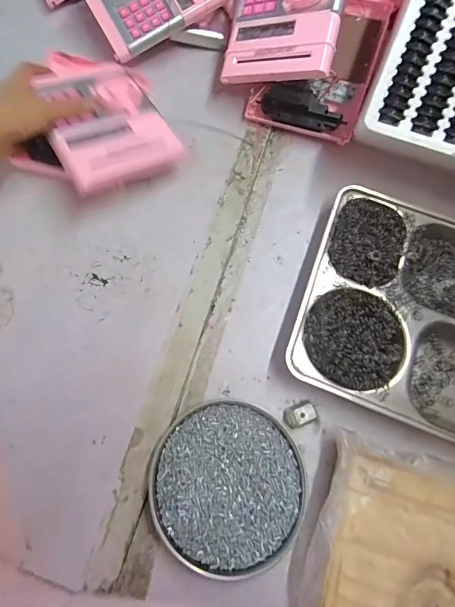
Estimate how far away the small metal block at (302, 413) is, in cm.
38.4
